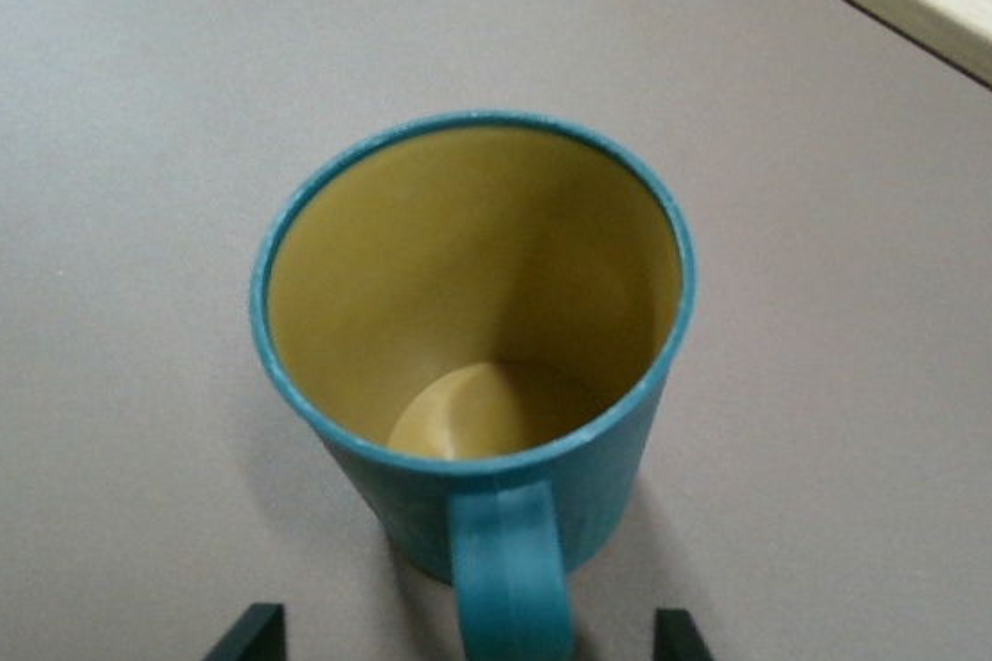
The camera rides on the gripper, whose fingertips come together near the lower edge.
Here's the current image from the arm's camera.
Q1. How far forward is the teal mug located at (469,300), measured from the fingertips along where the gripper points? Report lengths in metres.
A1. 0.039

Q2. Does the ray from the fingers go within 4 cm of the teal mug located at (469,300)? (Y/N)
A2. N

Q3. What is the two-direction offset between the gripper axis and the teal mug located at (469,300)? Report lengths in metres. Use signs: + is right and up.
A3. (-0.002, 0.084)

